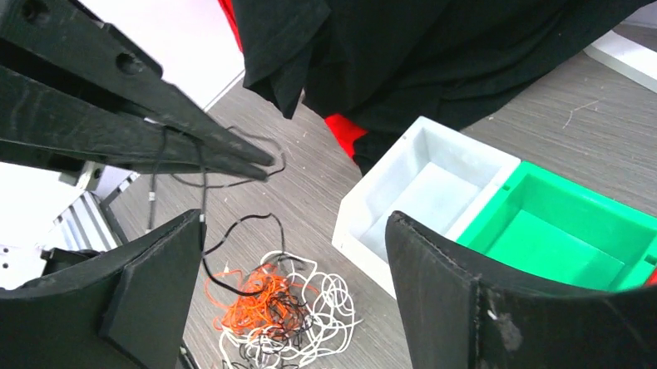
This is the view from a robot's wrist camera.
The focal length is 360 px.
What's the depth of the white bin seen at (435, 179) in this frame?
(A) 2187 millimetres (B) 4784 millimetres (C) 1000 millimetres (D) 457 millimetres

(D)

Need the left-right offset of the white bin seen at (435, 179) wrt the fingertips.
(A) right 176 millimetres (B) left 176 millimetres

(A)

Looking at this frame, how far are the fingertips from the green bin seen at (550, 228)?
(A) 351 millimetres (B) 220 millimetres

(A)

